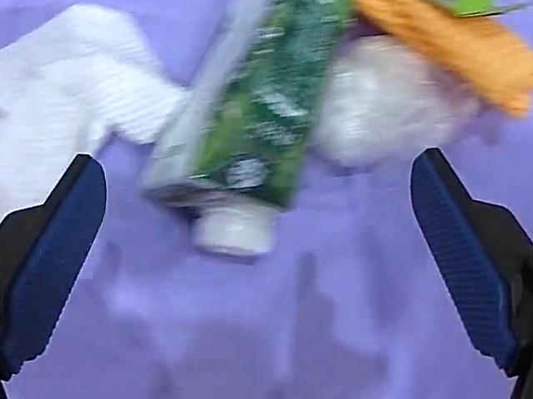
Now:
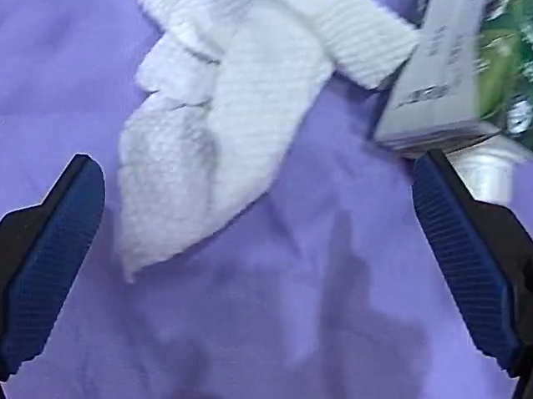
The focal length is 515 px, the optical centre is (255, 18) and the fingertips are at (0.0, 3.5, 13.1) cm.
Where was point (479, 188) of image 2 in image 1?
[223, 235]
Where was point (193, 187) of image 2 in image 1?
out of view
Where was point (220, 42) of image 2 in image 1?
[8, 107]
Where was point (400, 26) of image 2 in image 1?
[167, 89]
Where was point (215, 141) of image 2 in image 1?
out of view
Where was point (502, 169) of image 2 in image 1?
[253, 219]
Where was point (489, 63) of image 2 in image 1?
[217, 124]
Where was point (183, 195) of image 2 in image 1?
out of view
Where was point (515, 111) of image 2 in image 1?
[237, 169]
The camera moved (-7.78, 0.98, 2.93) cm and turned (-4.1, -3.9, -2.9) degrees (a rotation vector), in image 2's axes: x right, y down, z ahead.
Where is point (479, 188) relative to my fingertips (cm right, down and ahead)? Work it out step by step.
In image 1: (223, 235)
Lens distortion: too large to triangulate
Estimated depth: about 15.4 cm
Right of the camera: about 7.5 cm
Down from the camera: about 5.7 cm
Offset = (right, down, depth) - fingertips = (7.5, 5.7, 15.4) - (0.0, 3.5, 13.1) = (7.5, 2.2, 2.3) cm
Between the fingers? no
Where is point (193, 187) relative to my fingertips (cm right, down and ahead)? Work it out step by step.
In image 1: out of view, so can't triangulate
Estimated depth: about 14.1 cm
Right of the camera: about -1.8 cm
Down from the camera: about 4.8 cm
Offset = (right, down, depth) - fingertips = (-1.8, 4.8, 14.1) - (0.0, 3.5, 13.1) = (-1.8, 1.3, 1.0) cm
Between the fingers? maybe
